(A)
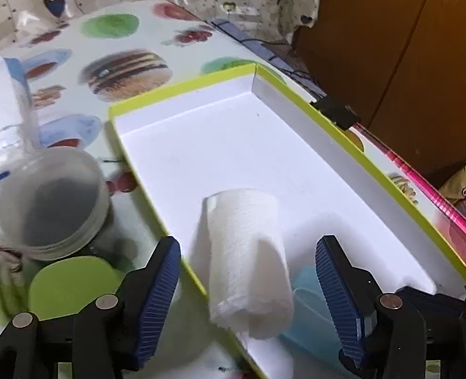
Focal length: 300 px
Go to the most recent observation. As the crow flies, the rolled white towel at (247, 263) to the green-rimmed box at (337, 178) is 0.131 m.
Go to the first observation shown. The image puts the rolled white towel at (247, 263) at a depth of 0.148 m.
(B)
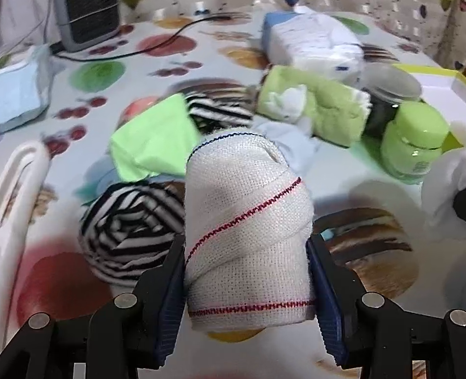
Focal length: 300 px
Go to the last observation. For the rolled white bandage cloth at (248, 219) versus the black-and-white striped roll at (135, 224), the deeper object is the black-and-white striped roll.
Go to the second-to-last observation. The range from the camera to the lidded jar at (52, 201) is 0.143 m.
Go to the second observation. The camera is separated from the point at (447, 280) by 0.188 m.
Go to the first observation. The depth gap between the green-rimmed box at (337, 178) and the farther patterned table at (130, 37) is 0.111 m.
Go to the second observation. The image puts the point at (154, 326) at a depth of 0.071 m.
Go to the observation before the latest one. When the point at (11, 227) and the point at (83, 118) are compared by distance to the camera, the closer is the point at (11, 227).
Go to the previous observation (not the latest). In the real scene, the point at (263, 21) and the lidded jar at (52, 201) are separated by 0.828 m, point to point.
